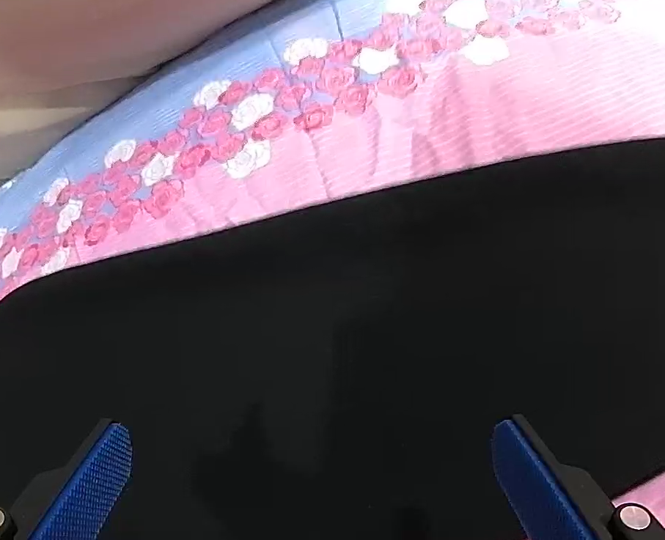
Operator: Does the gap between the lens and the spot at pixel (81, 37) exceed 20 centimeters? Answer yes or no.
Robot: Yes
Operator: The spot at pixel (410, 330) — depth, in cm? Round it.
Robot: 21
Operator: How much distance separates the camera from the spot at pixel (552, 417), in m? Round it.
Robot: 0.16
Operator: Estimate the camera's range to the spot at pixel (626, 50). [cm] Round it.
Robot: 25
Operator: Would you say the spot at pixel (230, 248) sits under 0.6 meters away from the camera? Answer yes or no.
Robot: Yes
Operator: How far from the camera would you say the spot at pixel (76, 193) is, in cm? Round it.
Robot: 39
